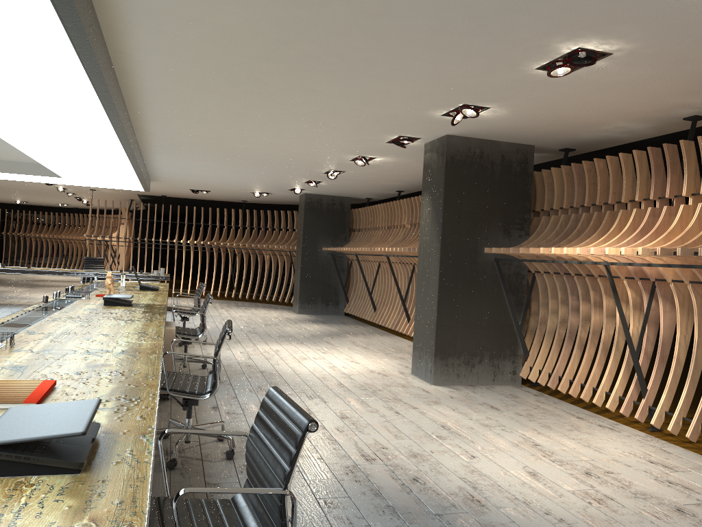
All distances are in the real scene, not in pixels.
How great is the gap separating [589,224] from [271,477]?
5.20 m

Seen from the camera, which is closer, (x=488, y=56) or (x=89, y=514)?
(x=89, y=514)

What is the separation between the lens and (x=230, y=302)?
15825mm

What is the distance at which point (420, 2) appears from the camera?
3360 mm

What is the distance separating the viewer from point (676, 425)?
4.91m

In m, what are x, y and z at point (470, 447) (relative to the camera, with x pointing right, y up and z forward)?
(0.89, -1.44, 4.50)

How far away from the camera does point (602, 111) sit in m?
5.40

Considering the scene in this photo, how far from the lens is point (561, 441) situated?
4.79 meters

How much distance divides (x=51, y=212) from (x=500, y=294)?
23000 mm

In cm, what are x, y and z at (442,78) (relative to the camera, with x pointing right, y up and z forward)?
(71, 135, 472)

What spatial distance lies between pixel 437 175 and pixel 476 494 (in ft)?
13.4

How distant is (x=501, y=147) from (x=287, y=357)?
3.76m

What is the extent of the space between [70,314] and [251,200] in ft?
38.9

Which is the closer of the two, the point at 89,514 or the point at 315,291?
the point at 89,514

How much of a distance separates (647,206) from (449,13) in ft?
10.7

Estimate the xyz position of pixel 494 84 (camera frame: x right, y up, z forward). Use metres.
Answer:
(1.13, 1.33, 4.78)

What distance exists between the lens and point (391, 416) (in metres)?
5.26

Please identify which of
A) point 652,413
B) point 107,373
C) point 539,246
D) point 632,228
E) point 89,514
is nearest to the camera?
point 89,514

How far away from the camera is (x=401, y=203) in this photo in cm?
1165

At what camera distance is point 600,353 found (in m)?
6.01

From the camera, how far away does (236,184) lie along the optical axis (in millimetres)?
13110

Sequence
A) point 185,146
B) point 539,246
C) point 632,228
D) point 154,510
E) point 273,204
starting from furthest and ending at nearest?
point 273,204, point 185,146, point 539,246, point 632,228, point 154,510
